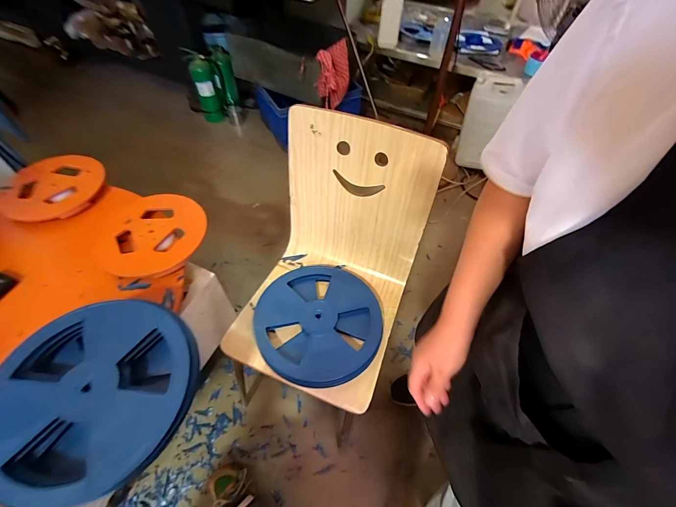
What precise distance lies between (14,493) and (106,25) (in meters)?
2.492

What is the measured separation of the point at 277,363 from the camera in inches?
28.95

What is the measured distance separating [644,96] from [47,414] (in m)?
0.799

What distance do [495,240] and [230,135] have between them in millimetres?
1724

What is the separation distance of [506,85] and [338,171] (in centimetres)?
117.8

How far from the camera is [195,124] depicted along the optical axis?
5.761ft

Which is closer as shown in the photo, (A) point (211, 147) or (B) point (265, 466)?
(B) point (265, 466)

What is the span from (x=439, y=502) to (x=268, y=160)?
5.583ft

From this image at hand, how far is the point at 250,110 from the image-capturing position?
189.9 cm

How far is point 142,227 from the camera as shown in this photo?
0.828 metres

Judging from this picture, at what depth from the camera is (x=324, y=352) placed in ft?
2.477

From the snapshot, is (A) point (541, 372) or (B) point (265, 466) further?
(B) point (265, 466)

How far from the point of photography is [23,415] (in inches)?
19.71

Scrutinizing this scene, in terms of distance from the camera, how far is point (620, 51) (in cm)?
19.8

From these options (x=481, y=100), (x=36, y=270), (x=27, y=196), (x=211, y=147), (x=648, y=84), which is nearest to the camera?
(x=648, y=84)

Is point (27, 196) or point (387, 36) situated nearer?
point (27, 196)

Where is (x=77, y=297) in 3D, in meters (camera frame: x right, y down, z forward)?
(-0.618, 0.105, 0.752)

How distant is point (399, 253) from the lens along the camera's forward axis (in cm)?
84.9

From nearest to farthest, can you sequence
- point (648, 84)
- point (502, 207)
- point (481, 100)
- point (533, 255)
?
point (648, 84), point (533, 255), point (502, 207), point (481, 100)

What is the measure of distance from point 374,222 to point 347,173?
0.490 ft

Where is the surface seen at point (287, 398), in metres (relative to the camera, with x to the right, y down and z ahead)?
(-0.171, 0.494, 1.081)

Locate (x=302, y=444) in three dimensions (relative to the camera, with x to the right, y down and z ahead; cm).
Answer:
(-11.3, 60.7, 101.1)

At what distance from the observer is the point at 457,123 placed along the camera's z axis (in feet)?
5.836
